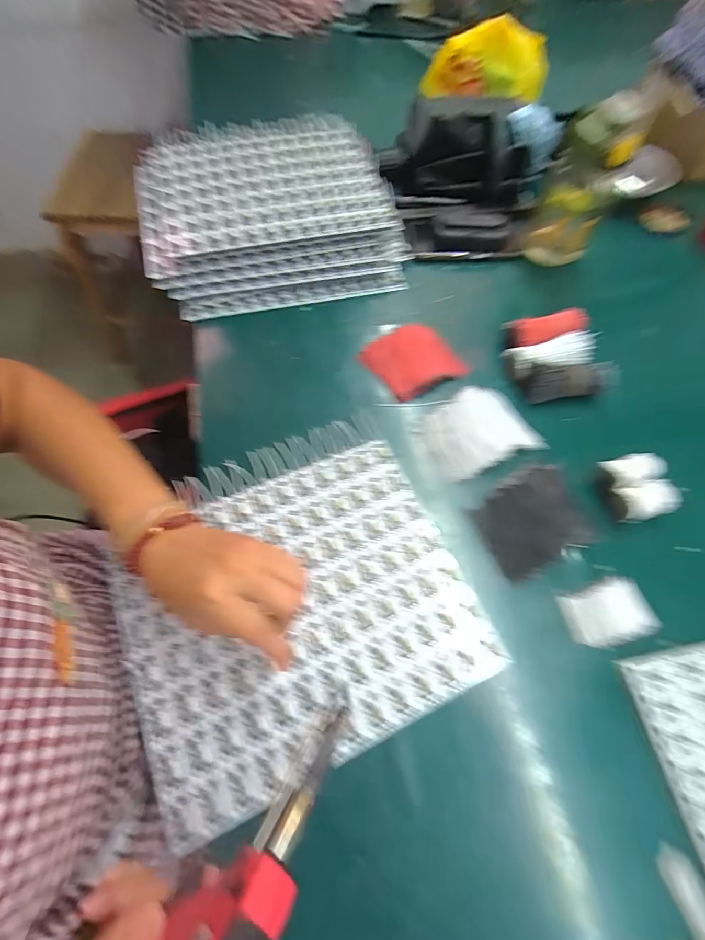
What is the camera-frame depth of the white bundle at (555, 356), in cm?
46.9
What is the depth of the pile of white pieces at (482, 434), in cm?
43.3
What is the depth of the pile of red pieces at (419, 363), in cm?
48.2
